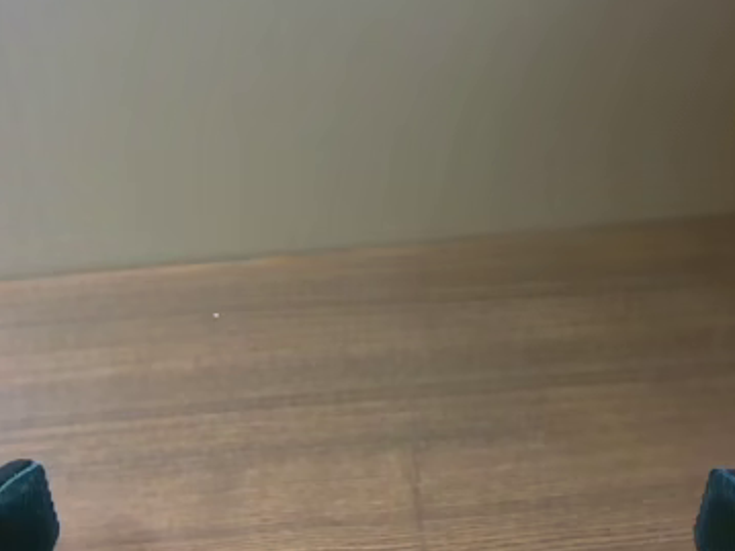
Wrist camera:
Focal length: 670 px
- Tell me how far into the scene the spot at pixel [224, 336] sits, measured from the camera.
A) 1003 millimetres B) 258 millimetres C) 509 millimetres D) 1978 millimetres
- C
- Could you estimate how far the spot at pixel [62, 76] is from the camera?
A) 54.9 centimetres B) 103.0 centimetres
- A
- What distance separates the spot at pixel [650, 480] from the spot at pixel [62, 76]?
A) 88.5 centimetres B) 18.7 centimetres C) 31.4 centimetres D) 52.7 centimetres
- D
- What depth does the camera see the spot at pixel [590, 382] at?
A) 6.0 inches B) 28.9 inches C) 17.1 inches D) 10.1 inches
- C
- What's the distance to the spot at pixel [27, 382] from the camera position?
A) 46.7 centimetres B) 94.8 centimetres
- A
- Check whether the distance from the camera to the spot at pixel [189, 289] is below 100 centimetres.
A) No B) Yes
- B
